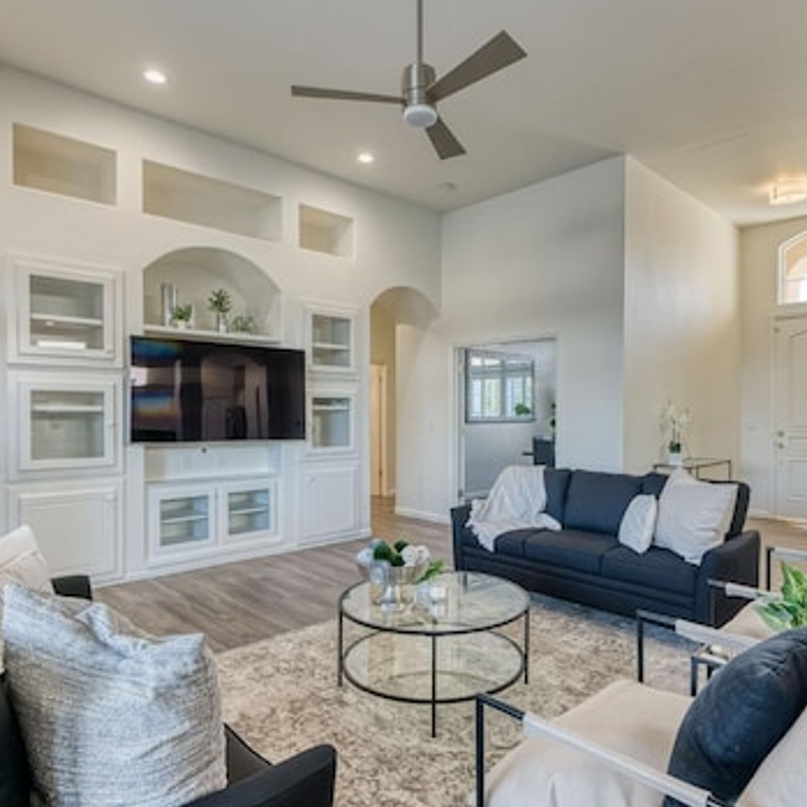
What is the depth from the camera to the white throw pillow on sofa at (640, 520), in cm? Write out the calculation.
Edge pixels: (645, 494), (635, 553)
Real size parallel to the image plane ≈ 36.3 cm
Size in pixels = √((645 − 635)² + (553 − 494)²) = 60 px
Focal length ≈ 600 px
Distance = focal length × real size / size in pixels = 600 × 36.3 / 60 = 363.0 cm
